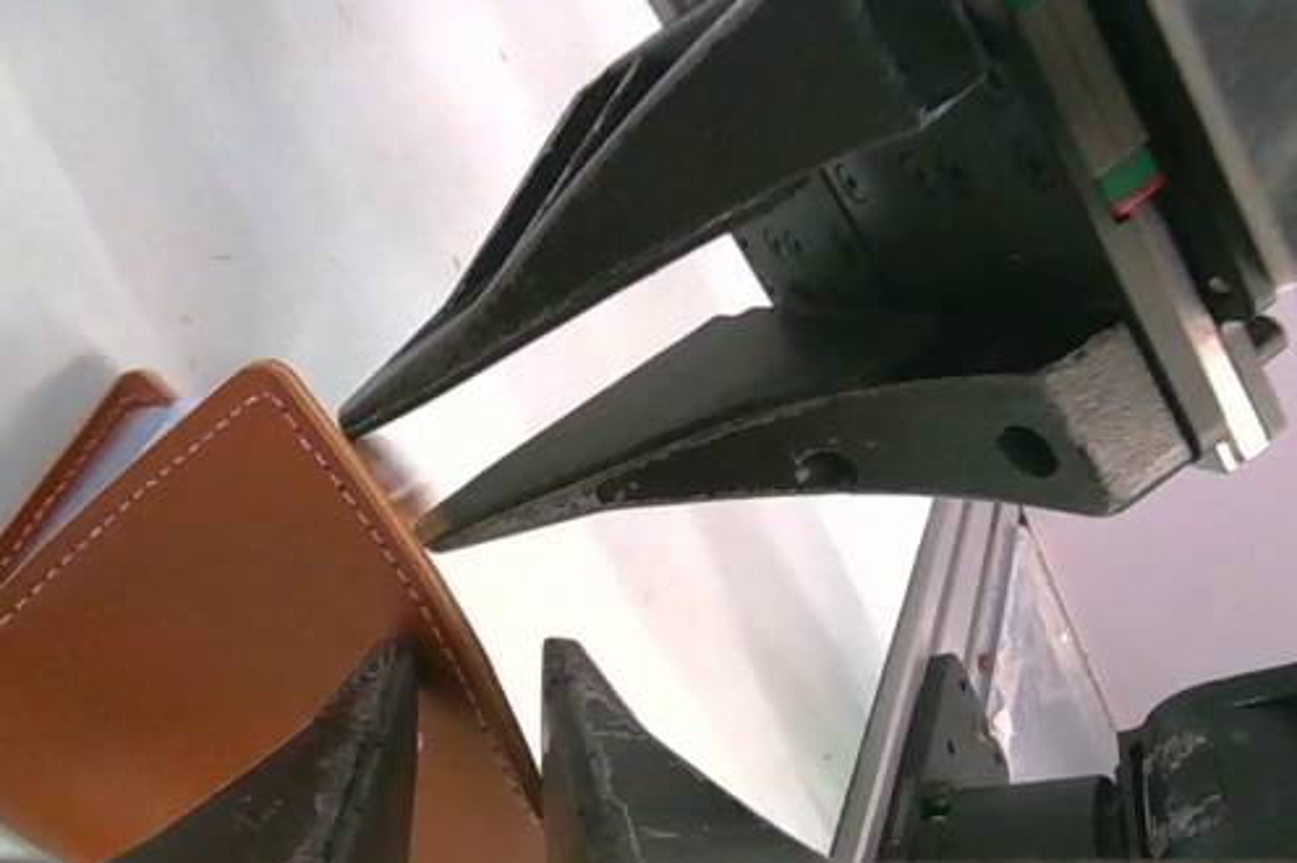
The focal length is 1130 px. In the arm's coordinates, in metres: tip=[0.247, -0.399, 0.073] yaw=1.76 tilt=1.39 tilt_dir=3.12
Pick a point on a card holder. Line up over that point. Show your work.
Card holder: at (145, 639)
Going straight down, the gripper lands at: (475, 660)
Gap right in the image ≈ -0.030 m
Gap up in the image ≈ 0.003 m
Image right, in the arm's axes = (cos(yaw), sin(yaw)) = (cos(1.76), sin(1.76)) = (-0.188, 0.982)
Image up, in the arm's axes = (-sin(yaw), cos(yaw)) = (-0.982, -0.188)
Move = gap right × image right + gap up × image up = -0.030 × (-0.188, 0.982) + 0.003 × (-0.982, -0.188) = (0.003, -0.030) m
Goal = tip + move = (0.247, -0.399) + (0.003, -0.030) = (0.250, -0.429) m
Length of the move = √(0.003² + (-0.030)²) = 0.030 m
Lined up before moving (within 0.02 m)? 0.030 ≥ 0.02, so no
